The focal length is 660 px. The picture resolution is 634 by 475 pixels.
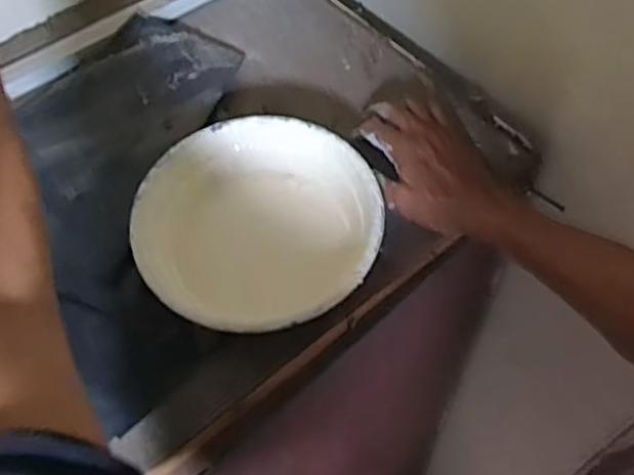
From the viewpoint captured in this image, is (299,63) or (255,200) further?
(299,63)

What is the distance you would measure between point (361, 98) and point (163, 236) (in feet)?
0.844

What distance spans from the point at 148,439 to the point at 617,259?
0.360m

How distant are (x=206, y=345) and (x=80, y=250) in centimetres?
14.2

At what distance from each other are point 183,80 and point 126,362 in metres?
0.299

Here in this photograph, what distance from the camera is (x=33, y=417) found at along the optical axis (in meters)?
0.245

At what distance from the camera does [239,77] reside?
0.686 meters

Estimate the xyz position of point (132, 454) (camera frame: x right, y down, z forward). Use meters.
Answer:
(-0.140, 0.164, 0.502)

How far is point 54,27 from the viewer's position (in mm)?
746

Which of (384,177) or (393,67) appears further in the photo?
(393,67)

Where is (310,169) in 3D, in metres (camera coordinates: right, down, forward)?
(-0.005, -0.061, 0.589)

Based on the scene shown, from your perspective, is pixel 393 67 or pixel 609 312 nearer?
pixel 609 312

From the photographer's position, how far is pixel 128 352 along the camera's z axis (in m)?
0.530

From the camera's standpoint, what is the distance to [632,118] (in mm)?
538

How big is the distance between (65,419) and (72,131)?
17.33 inches

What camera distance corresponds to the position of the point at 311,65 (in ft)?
2.281

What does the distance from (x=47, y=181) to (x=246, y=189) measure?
0.184 meters

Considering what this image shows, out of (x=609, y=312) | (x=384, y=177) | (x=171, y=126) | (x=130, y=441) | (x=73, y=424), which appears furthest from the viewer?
(x=171, y=126)

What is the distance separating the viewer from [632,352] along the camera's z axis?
0.420 meters

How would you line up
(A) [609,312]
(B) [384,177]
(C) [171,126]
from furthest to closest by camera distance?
(C) [171,126] > (B) [384,177] > (A) [609,312]

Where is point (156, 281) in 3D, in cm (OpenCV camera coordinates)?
(-12.4, 3.4, 51.2)

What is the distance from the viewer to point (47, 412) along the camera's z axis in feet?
0.821

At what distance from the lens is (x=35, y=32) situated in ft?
2.453
